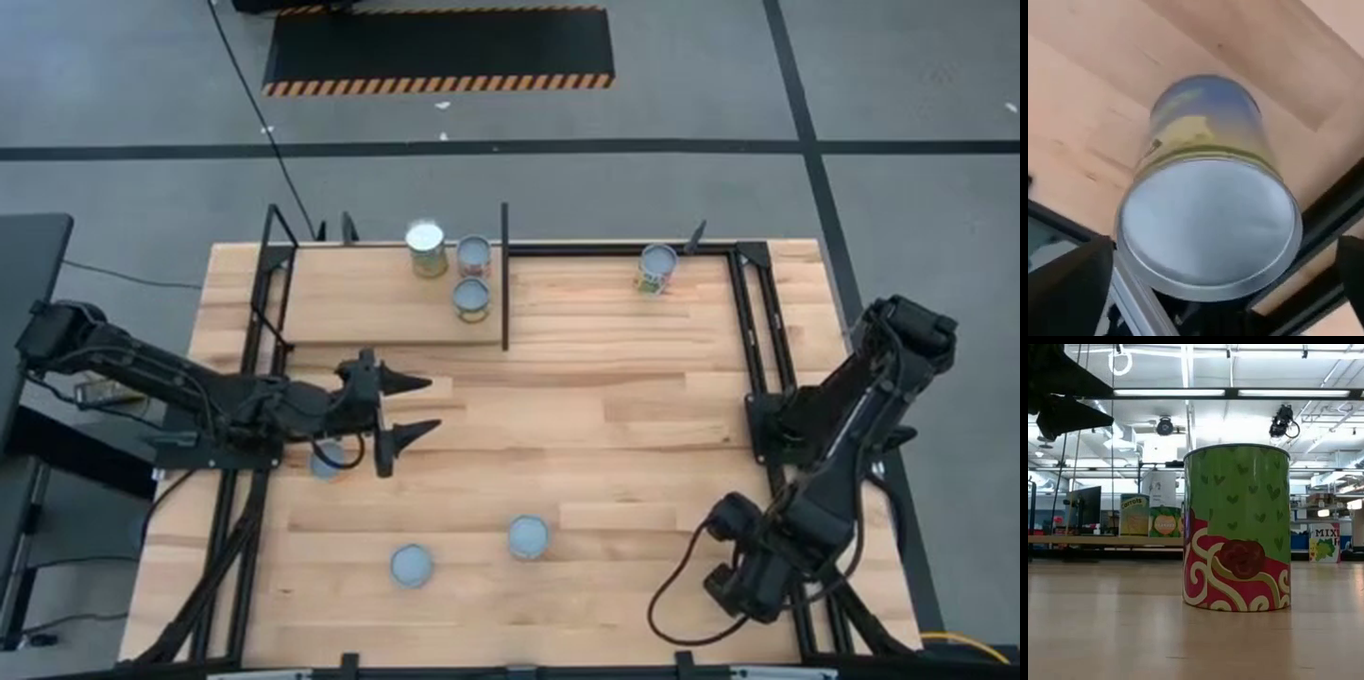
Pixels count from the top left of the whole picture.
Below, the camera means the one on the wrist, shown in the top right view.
How far left or right should I steer the arm to line up with the yellow-labelled can at (1205, 198)? Measure in millimeters. No need to be exact.
8 millimetres to the left.
From the gripper's perspective, how far above or below its aim is the yellow-labelled can at (1205, 198)? Measure in millimeters. No need to be exact.
16 millimetres up.
Quick one: depth of the yellow-labelled can at (1205, 198)?
A: 106 millimetres
B: 411 millimetres
C: 807 millimetres
D: 209 millimetres
A
